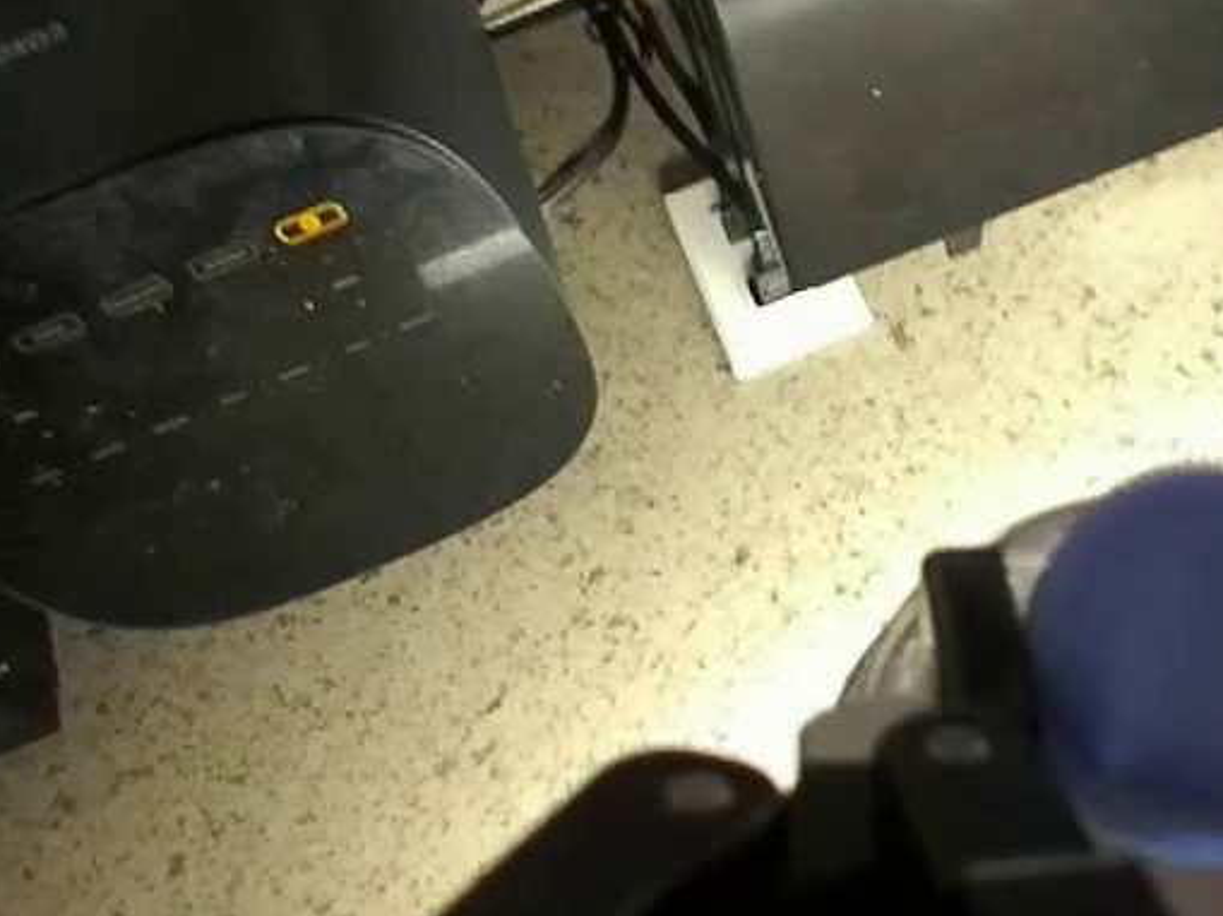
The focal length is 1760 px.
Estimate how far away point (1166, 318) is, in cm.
82.1
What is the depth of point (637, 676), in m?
0.78
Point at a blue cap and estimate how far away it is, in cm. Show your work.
Position in the image: (1221, 631)
Edge pixels: (1221, 472), (1221, 864)
Span in the image = 864 − 472 = 392 px
Actual span ≈ 3.2 cm
Depth = focal length × actual span / span in the image = 1760 × 3.2 / 392 = 14.4 cm
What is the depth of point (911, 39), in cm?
65.8
